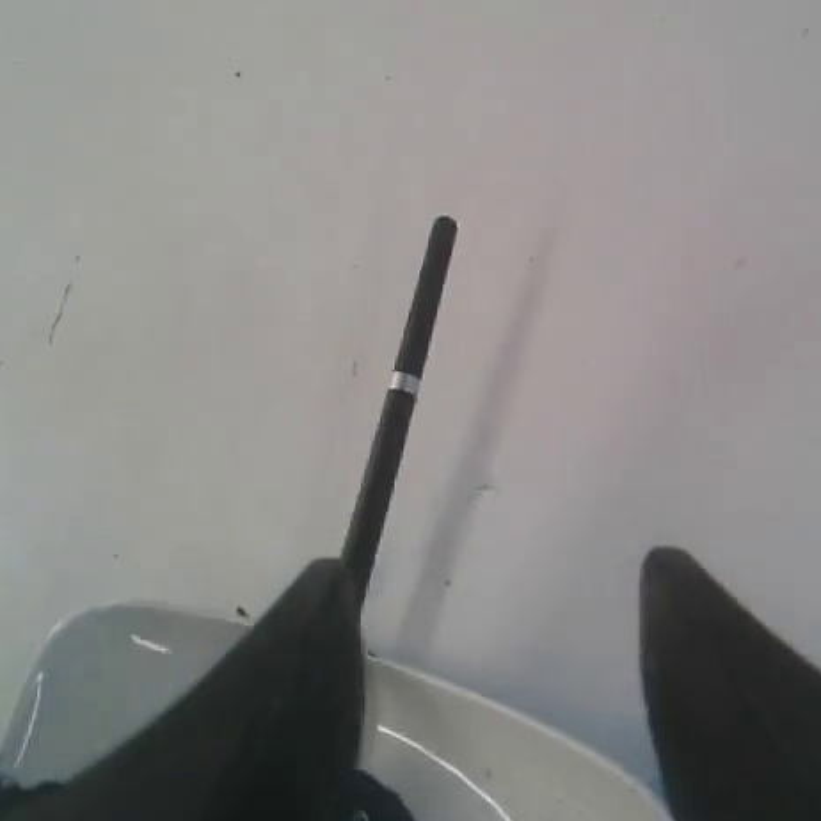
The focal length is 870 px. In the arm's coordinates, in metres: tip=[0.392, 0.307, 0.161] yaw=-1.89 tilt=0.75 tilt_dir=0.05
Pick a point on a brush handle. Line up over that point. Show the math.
Brush handle: pixel (365, 532)
Spot straight below the gripper: (639, 669)
Offset right in the image ≈ -0.090 m
Offset up in the image ≈ 0.043 m
Image right, in the arm's axes = (cos(yaw), sin(yaw)) = (cos(-1.89), sin(-1.89)) = (-0.314, -0.949)
Image up, in the arm's axes = (-sin(yaw), cos(yaw)) = (0.949, -0.314)
Move = offset right × image right + offset up × image up = -0.090 × (-0.314, -0.949) + 0.043 × (0.949, -0.314) = (0.069, 0.072) m
Goal = tip + move = (0.392, 0.307) + (0.069, 0.072) = (0.461, 0.379) m
Distance to move = √(0.069² + 0.072²) = 0.100 m
Lined up to begin with (within 0.02 m)? 0.100 ≥ 0.02, so no
